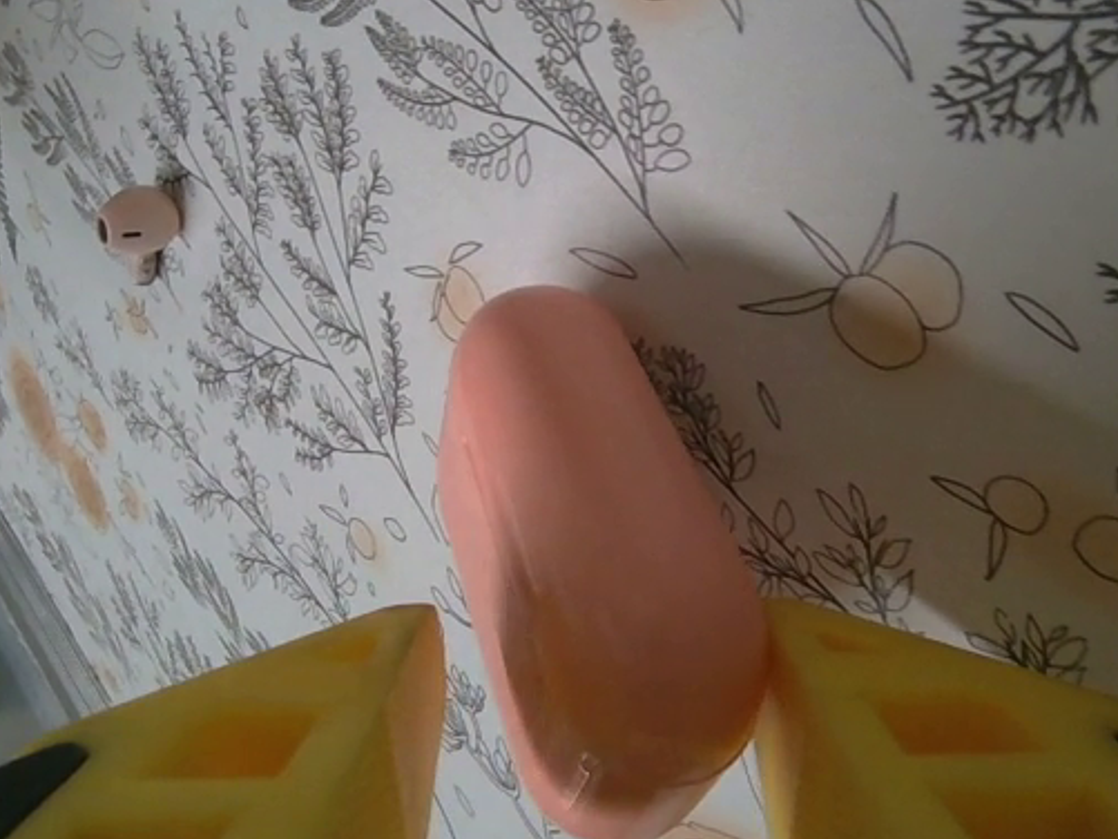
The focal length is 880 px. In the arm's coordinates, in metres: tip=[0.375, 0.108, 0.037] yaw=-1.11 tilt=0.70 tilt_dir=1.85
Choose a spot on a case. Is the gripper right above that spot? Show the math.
Case: at (601, 581)
Where the gripper would land: (595, 641)
Offset right in the picture ≈ 0.004 m
Offset up in the picture ≈ 0.013 m
Picture right, in the arm's axes = (cos(yaw), sin(yaw)) = (cos(-1.11), sin(-1.11)) = (0.445, -0.896)
Picture up, in the arm's axes = (-sin(yaw), cos(yaw)) = (0.896, 0.445)
Move = offset right × picture right + offset up × picture up = 0.004 × (0.445, -0.896) + 0.013 × (0.896, 0.445) = (0.013, 0.002) m
Goal = tip + move = (0.375, 0.108) + (0.013, 0.002) = (0.388, 0.110) m
Distance to move = √(0.013² + 0.002²) = 0.013 m
Lined up (within 0.02 m)? 0.013 < 0.02, so yes
